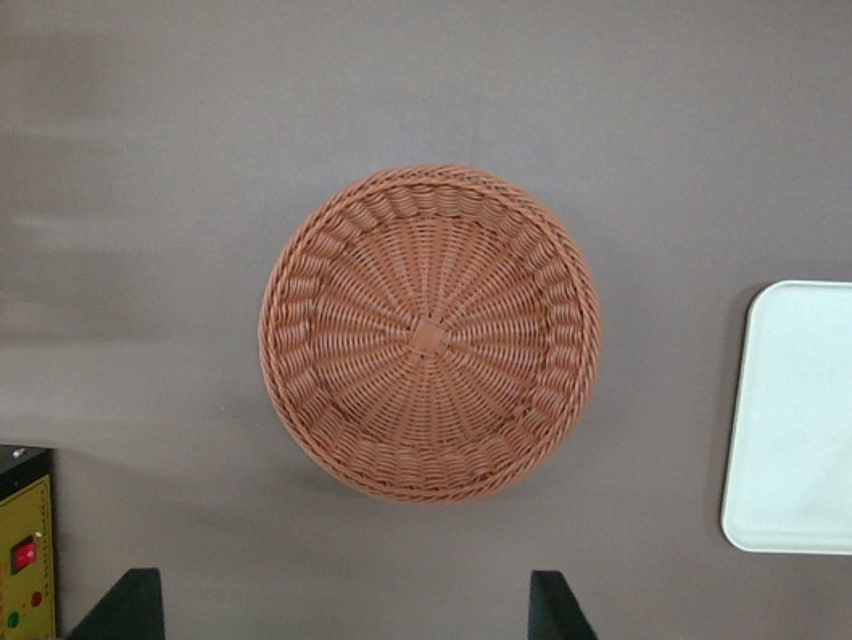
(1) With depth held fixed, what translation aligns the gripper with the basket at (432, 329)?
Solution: Move the gripper 47 mm right and 28 mm up.
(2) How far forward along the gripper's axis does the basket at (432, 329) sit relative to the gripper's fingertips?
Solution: Approximately 423 mm.
